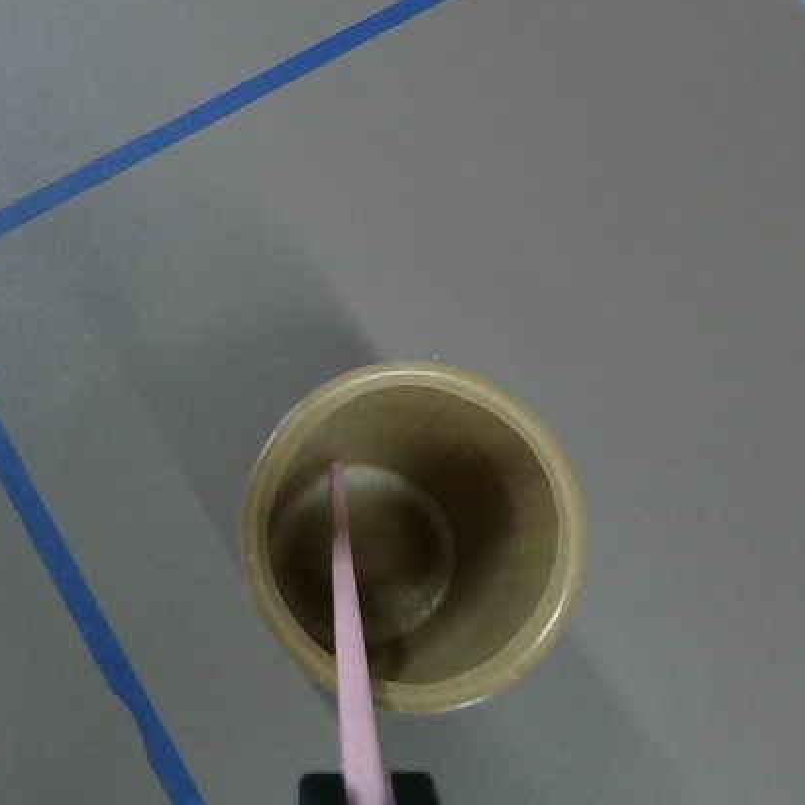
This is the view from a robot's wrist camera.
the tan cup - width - 3.2 in.
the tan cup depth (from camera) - 8.7 in.
